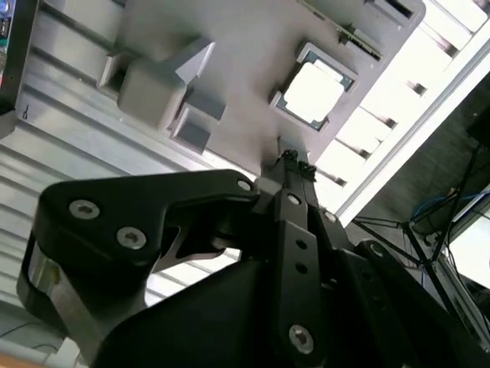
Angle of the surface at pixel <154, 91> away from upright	87 deg
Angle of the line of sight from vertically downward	31 deg
